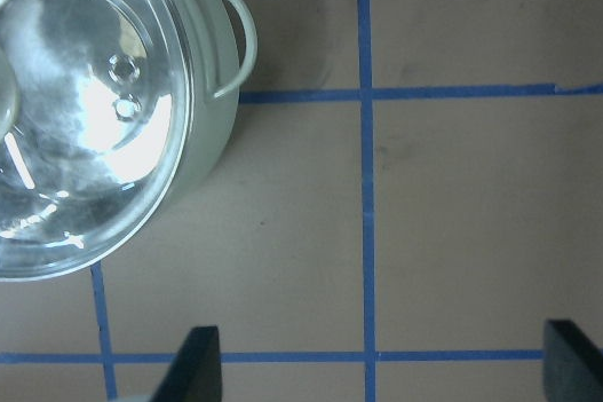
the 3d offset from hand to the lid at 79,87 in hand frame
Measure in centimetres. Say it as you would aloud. left eighteen centimetres, up seven centimetres and forward twenty centimetres
